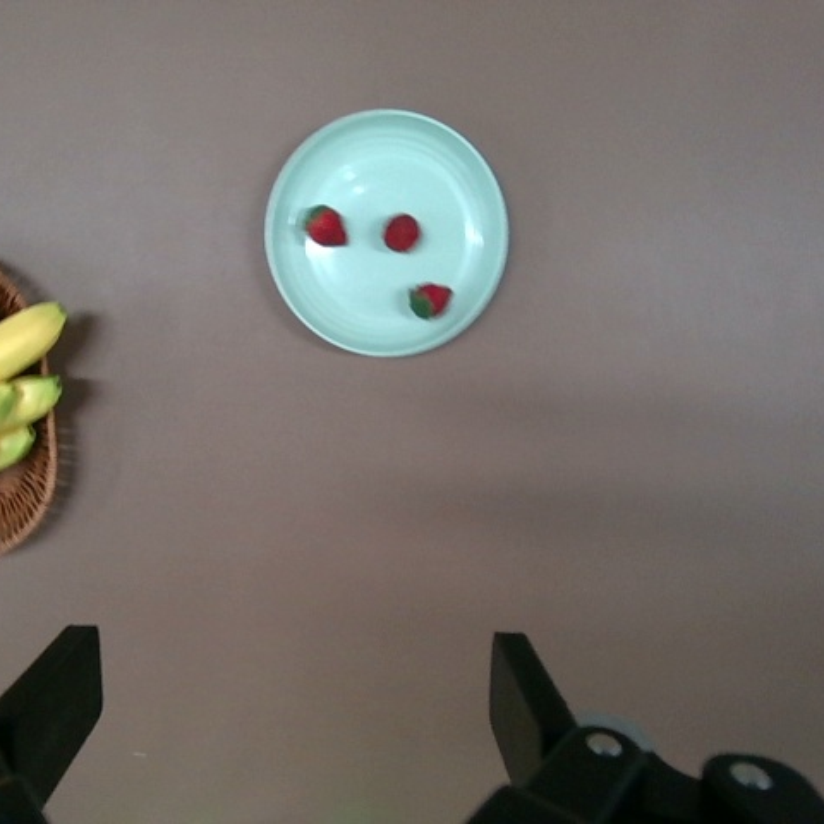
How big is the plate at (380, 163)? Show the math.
True size ≈ 20.0 cm
Edges: (386, 110), (386, 356)
Size in the image = 356 − 110 = 246 px
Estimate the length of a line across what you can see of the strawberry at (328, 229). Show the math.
True size ≈ 4.0 cm
Edges: (309, 210), (343, 244)
Size in the image = √((343 − 309)² + (244 − 210)²) = 48 px
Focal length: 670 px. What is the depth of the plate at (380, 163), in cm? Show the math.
Distance = focal length × true size / size in the image = 670 × 20.0 / 246 = 54.5 cm
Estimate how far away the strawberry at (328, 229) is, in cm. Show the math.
Distance = focal length × true size / size in the image = 670 × 4.0 / 48 = 55.8 cm
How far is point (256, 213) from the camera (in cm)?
57.3
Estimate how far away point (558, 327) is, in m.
0.587
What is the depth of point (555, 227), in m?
0.573
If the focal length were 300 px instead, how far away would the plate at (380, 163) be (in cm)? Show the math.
Distance = focal length × true size / size in the image = 300 × 20.0 / 246 = 24.4 cm
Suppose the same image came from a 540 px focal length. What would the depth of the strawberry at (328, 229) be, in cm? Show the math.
Distance = focal length × true size / size in the image = 540 × 4.0 / 48 = 45.0 cm
